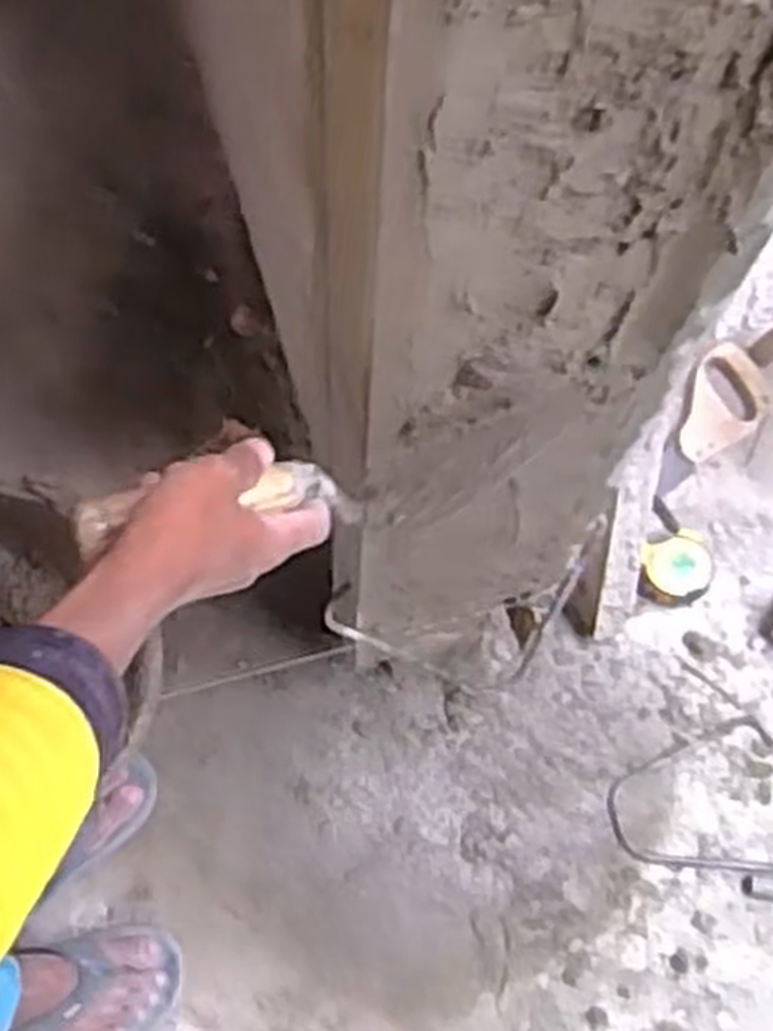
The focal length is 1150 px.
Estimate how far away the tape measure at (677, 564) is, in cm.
131.9
